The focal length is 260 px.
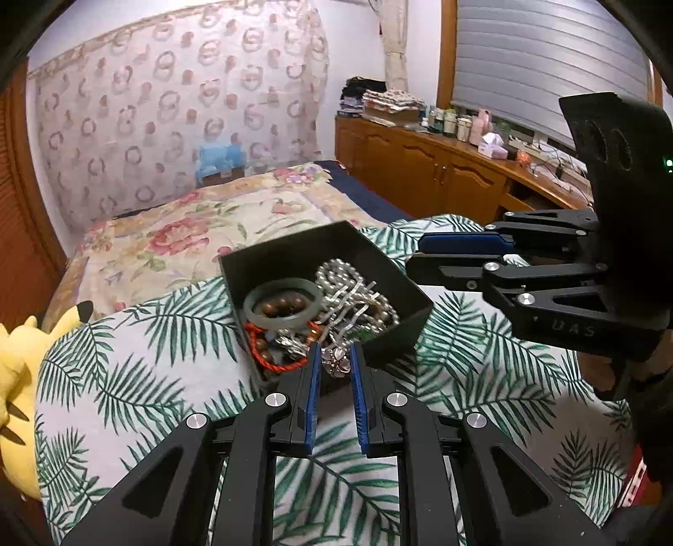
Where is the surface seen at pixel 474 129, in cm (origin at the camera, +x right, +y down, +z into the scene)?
(80.7, -91.6, 114.7)

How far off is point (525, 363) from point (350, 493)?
199 millimetres

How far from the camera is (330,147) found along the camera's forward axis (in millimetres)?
2032

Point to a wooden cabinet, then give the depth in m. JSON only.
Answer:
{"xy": [441, 177], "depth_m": 1.257}

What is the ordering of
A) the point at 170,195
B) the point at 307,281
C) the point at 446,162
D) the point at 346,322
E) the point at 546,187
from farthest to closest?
the point at 170,195
the point at 446,162
the point at 546,187
the point at 307,281
the point at 346,322

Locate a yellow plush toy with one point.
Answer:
(17, 378)

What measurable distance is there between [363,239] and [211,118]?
189.9 centimetres

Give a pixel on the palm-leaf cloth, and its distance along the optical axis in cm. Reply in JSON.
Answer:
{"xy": [147, 378], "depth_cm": 17.4}

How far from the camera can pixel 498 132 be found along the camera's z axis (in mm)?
1085

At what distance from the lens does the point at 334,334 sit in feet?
0.67

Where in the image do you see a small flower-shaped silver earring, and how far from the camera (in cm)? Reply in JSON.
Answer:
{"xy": [335, 361], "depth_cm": 12.7}

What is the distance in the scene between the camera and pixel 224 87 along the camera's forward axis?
1306 millimetres

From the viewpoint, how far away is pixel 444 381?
189mm

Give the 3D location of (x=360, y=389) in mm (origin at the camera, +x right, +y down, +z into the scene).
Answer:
(9, 38, 90)

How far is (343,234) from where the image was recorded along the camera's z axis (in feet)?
0.83

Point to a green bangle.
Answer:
[283,303]

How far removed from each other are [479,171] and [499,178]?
4.65 inches

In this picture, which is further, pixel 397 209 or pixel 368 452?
pixel 397 209

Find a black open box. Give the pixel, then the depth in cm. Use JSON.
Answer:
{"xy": [390, 269], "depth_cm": 20.8}

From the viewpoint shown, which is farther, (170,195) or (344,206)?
(170,195)

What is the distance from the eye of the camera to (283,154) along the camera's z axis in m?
1.83

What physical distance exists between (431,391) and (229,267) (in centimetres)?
19.7

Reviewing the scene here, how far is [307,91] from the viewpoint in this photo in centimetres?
156.9
